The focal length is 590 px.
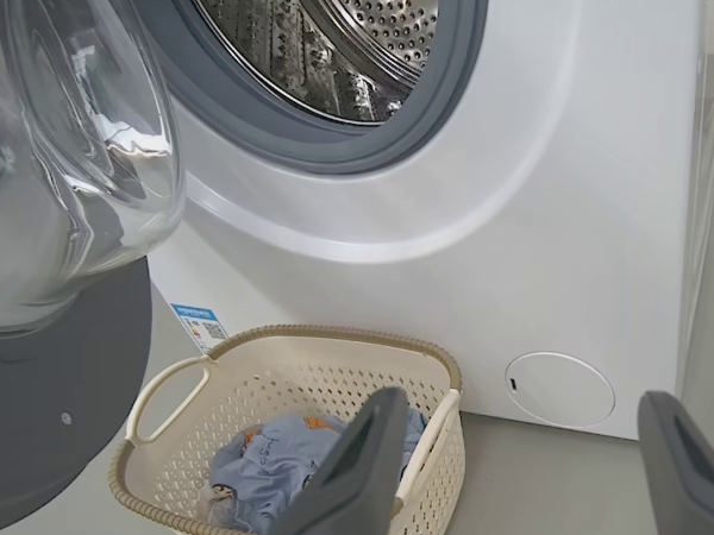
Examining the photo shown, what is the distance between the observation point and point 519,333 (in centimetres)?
50.0

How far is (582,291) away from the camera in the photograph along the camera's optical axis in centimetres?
43.5

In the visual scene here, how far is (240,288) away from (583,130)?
41.3 centimetres

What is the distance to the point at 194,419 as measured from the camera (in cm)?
62.0

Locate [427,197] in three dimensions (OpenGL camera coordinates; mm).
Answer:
(57, 57, -483)

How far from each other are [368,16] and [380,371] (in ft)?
1.42

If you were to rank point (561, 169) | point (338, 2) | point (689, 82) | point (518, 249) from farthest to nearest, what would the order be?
point (338, 2)
point (518, 249)
point (561, 169)
point (689, 82)

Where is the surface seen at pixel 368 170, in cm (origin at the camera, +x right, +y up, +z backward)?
(1.1, 8.0, -50.5)

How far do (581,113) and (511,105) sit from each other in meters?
0.06

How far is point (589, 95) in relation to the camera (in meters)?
0.34

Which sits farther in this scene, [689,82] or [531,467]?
[531,467]

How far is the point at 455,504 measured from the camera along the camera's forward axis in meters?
0.54

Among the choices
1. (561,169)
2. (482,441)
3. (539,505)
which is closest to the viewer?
(561,169)

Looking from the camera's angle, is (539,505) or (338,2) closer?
(539,505)

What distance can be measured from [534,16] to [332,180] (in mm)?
229

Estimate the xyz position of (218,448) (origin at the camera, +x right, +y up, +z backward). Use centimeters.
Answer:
(-13.5, -18.1, -63.4)

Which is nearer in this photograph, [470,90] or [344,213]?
[470,90]

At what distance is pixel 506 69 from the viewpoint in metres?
0.38

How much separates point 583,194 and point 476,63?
111mm

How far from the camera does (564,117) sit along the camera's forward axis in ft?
1.19

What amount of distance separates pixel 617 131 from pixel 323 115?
27.5 cm

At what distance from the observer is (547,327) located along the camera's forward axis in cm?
47.6

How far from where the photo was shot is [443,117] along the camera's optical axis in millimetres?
435
